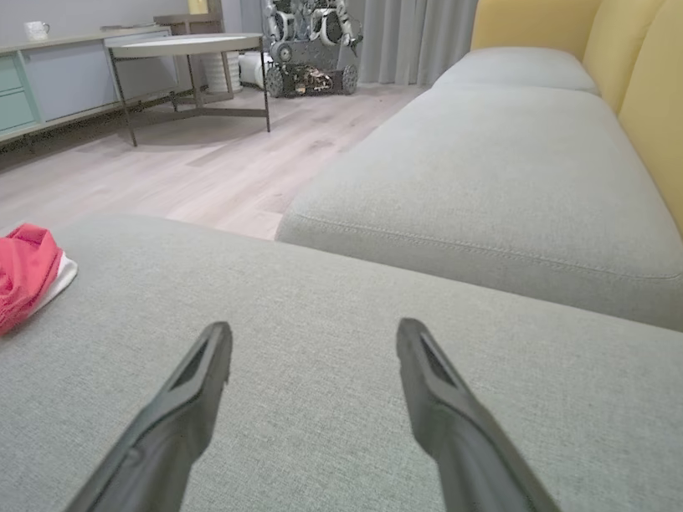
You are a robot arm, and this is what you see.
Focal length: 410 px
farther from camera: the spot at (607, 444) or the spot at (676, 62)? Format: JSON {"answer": "spot at (676, 62)"}
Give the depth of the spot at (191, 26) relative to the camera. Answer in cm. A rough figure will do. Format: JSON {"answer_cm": 271}
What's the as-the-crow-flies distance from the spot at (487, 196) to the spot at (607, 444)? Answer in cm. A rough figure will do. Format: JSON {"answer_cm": 42}
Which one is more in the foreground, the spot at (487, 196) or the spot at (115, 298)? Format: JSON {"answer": "spot at (115, 298)"}
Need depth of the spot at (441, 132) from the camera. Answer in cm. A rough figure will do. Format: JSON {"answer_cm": 86}
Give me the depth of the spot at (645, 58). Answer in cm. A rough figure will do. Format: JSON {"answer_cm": 114}
